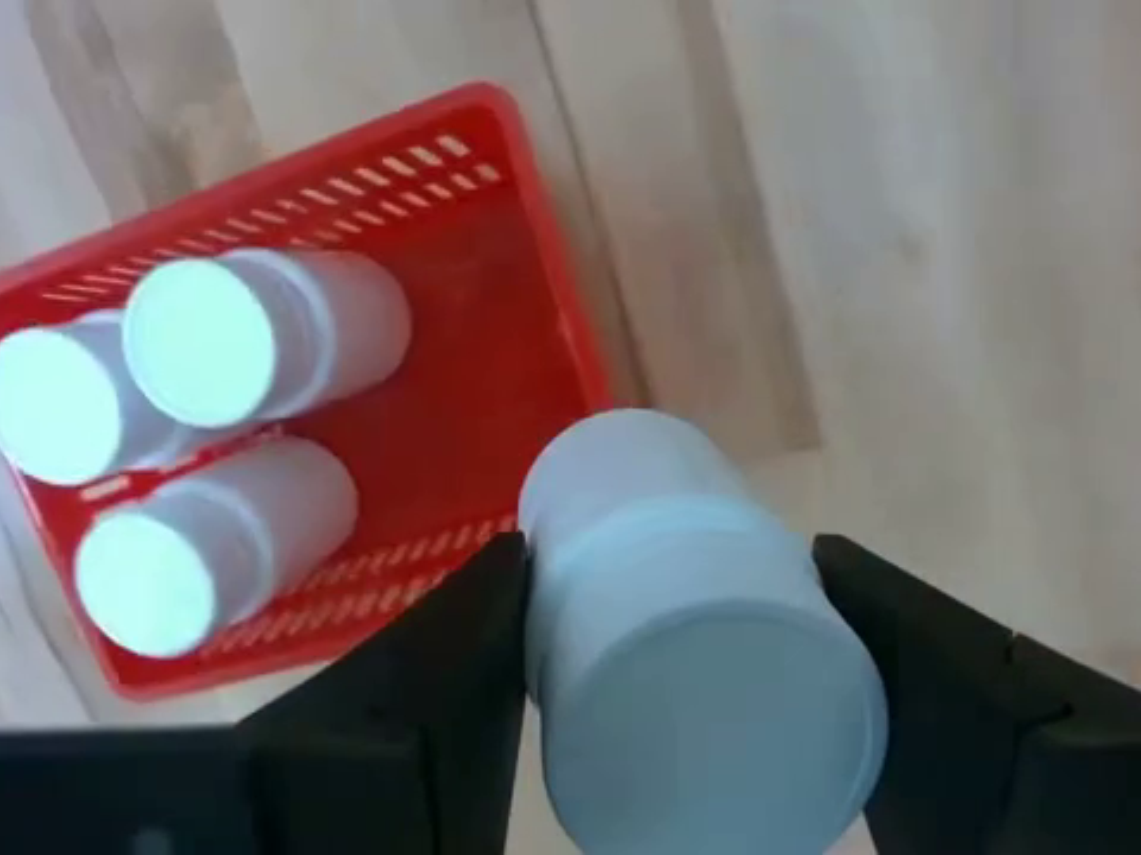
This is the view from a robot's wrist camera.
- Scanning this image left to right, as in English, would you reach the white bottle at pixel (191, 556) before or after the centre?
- Before
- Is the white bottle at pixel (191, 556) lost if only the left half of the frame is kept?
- No
